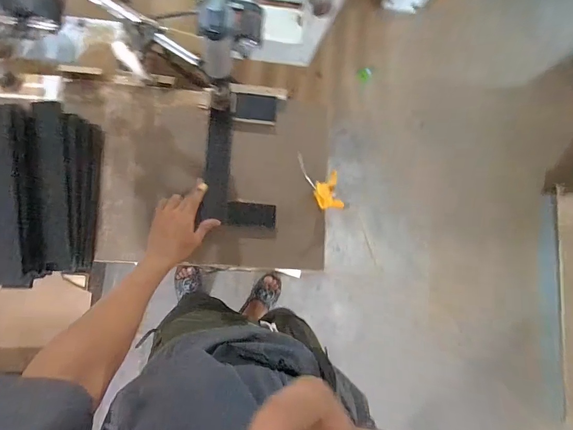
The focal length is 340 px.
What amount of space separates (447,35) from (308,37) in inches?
44.66

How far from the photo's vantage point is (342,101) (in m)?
1.819

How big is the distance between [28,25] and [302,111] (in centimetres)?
61.8

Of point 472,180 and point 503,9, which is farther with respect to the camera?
point 472,180

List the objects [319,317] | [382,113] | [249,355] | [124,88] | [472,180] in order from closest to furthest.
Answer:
[249,355] < [124,88] < [319,317] < [382,113] < [472,180]

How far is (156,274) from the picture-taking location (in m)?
0.582

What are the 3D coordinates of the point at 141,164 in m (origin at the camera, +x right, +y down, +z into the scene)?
(-0.319, -0.112, 0.711)

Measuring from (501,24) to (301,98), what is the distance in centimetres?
111.3

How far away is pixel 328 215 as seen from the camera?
5.263 ft

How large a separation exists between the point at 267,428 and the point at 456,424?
7.163ft

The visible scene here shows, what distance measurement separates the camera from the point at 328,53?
74.71 inches

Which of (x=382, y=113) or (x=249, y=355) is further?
(x=382, y=113)

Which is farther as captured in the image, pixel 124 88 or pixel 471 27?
pixel 471 27

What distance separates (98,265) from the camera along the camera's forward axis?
1467mm

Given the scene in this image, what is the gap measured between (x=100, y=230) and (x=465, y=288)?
1.860 meters

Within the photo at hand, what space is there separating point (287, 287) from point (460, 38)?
1.582 m

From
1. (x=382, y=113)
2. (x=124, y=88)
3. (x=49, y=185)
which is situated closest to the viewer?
(x=49, y=185)

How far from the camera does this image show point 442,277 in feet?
6.342

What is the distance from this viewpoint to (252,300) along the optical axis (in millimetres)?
1549

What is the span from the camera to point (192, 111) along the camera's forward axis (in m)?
0.718

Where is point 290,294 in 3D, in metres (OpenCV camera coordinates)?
(0.014, 0.387, 1.657)

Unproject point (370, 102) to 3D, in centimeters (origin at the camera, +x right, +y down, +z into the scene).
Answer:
(41.6, -56.9, 175.5)

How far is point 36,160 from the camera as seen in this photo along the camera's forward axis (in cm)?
54.4
